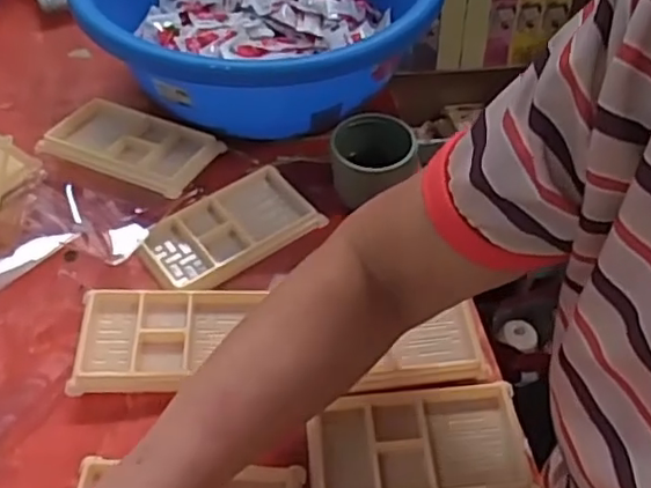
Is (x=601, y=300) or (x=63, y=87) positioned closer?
(x=601, y=300)

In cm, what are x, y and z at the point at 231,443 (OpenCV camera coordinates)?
(-4.8, 10.2, 36.4)

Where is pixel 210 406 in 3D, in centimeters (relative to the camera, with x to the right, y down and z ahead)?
(-5.9, 8.4, 36.8)

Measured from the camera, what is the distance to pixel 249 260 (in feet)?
1.805

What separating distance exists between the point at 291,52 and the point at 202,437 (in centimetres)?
44.5

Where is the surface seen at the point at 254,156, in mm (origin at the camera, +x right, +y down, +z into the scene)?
(-62, -77, 619)

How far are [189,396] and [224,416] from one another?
27mm

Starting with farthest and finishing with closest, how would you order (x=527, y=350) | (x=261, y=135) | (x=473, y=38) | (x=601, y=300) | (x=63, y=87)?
(x=473, y=38)
(x=527, y=350)
(x=63, y=87)
(x=261, y=135)
(x=601, y=300)

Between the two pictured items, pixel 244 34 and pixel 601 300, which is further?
pixel 244 34

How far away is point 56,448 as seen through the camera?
18.07 inches

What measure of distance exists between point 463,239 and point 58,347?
308 mm

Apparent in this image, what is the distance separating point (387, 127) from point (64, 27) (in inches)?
15.07

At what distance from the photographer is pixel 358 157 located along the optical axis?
58.6cm

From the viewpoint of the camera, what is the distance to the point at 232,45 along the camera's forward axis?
683mm

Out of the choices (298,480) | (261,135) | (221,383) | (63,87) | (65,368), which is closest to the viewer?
(221,383)

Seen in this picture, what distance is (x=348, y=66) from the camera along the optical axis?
1.746 feet

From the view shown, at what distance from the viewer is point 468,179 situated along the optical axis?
0.336 m

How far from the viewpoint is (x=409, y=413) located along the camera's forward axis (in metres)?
0.465

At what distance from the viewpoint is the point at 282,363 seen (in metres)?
0.367

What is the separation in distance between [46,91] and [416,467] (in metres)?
0.501

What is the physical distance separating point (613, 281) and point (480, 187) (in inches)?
2.93

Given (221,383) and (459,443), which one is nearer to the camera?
(221,383)

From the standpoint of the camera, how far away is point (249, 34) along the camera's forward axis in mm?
699
